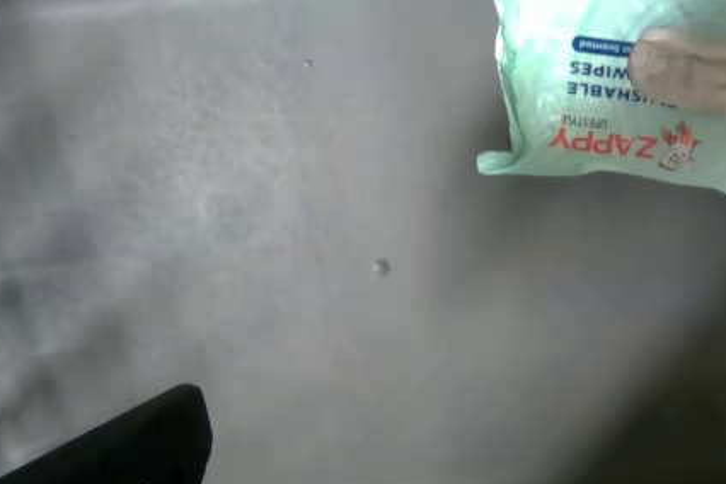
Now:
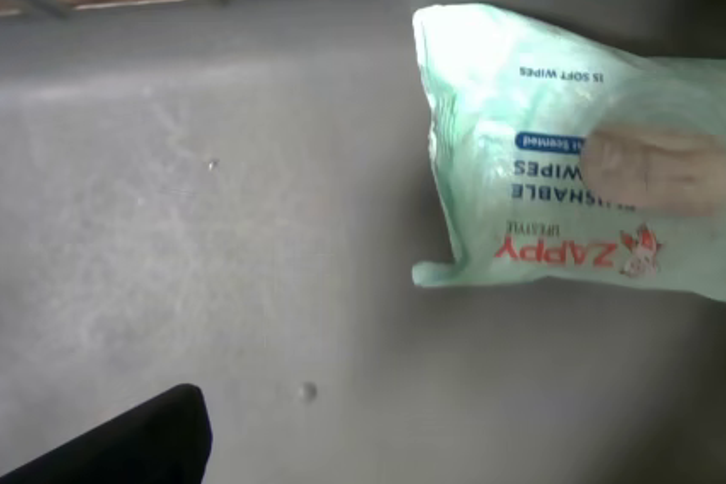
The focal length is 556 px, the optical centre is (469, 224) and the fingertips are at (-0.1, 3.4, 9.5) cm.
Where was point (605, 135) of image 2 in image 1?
[653, 43]
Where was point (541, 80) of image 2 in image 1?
out of view
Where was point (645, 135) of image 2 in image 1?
[688, 43]
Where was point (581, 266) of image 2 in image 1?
[625, 157]
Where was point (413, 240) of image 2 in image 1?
[478, 133]
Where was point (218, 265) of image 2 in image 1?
[311, 151]
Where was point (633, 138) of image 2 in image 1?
[677, 47]
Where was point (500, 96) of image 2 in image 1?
[560, 4]
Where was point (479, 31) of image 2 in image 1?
out of view
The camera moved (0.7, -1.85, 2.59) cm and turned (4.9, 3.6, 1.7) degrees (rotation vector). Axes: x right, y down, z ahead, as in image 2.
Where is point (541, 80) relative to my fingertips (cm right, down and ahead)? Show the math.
Same point in image 1: out of view, so can't triangulate
Estimated depth: about 14.4 cm
Right of the camera = (x - centre x) * depth / focal length = (541 - 469) * 14.4 / 556 = 1.9 cm
Down from the camera = (y - centre y) * depth / focal length = (80 - 224) * 14.4 / 556 = -3.7 cm
Offset = (right, down, depth) - fingertips = (1.9, -3.7, 14.4) - (-0.1, 3.4, 9.5) = (2.0, -7.1, 4.9) cm
Between the fingers? no
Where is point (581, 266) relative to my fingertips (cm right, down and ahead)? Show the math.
Same point in image 1: (625, 157)
Lens distortion: small
Corrected for the turn = (625, 157) rotated by (-4.9, -3.6, -1.7) degrees = (586, 202)
Disparity in y = 202 - 266 = -64 px
Pixels from centre = 202 - 224 = -22 px
Depth = (focal length * move down - pixels from centre * move ahead) / disparity = (556 * (-1.85) - (-22) * 2.59) / (-64) = (-1028.6 - (-56.98)) / (-64) = -971.62 / (-64) = 15.2 cm
Right of the camera = (x - centre x) * depth / focal length = (581 - 469) * 15.2 / 556 = 3.1 cm
Down from the camera = (y - centre y) * depth / focal length = (266 - 224) * 15.2 / 556 = 1.1 cm
Offset = (right, down, depth) - fingertips = (3.1, 1.1, 15.2) - (-0.1, 3.4, 9.5) = (3.2, -2.3, 5.7) cm
Between the fingers? no
